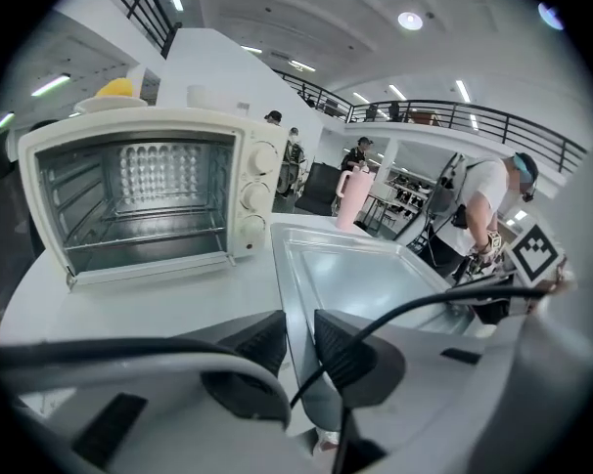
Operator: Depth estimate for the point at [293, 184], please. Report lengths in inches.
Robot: 126.4 in from the camera.
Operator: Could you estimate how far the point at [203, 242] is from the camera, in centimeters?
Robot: 28.7 cm.
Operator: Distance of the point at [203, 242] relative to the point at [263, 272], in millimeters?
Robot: roughly 147 mm
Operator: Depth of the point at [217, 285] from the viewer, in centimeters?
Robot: About 24.0 cm from the camera.
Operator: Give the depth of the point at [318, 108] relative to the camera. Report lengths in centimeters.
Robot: About 402.0 cm.
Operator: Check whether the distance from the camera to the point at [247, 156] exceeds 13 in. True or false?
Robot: False.
